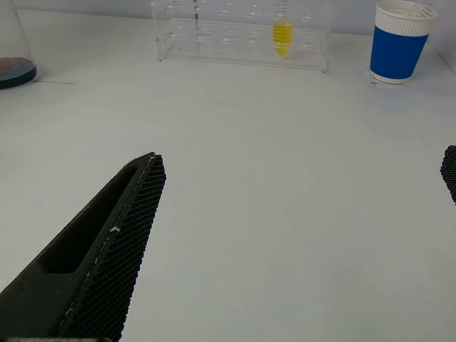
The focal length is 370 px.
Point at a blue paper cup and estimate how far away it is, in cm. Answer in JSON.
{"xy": [401, 33], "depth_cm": 45.1}
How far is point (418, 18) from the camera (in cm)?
44.0
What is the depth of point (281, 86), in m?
0.471
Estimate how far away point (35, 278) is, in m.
0.076
